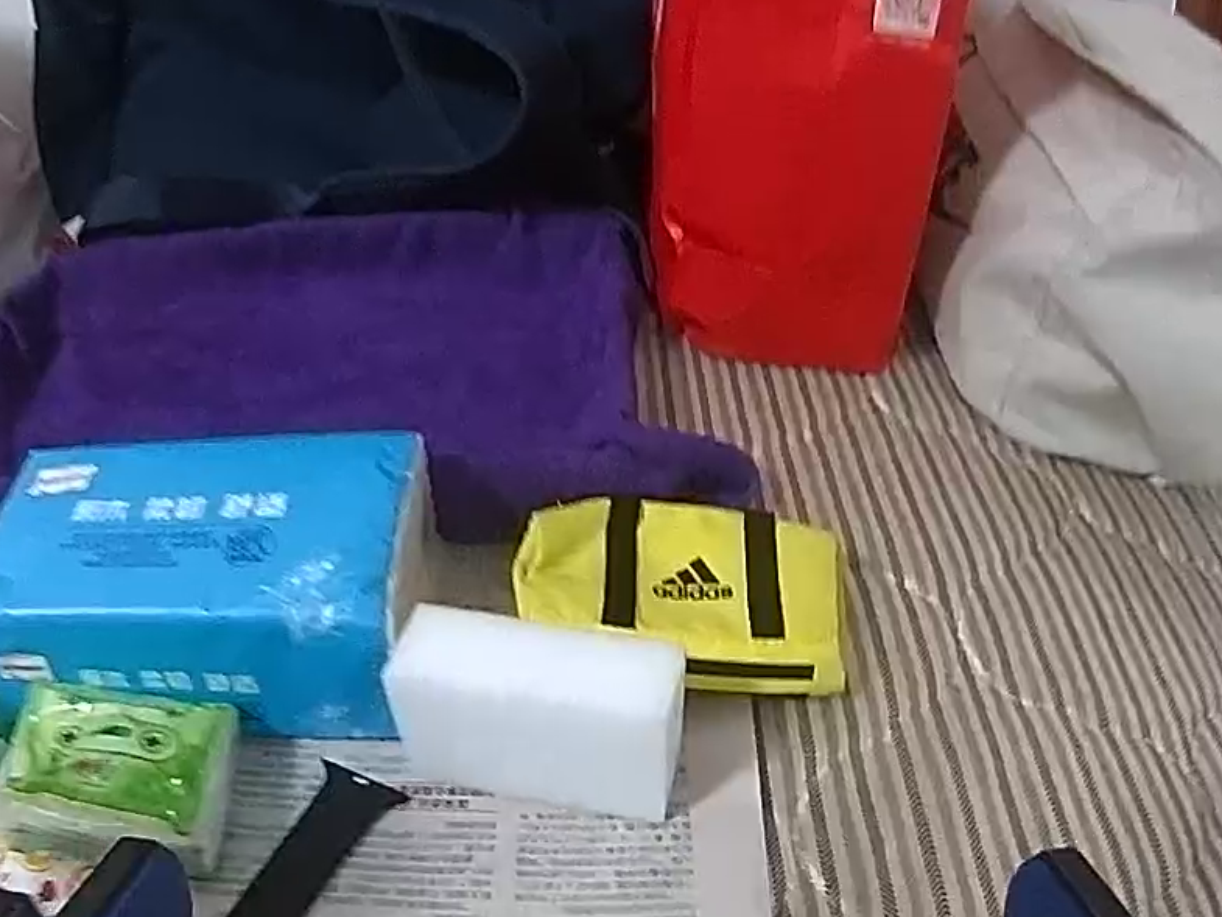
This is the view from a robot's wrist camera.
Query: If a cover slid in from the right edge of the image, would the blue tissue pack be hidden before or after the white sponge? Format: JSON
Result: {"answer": "after"}
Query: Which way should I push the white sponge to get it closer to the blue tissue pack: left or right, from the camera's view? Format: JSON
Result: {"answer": "left"}
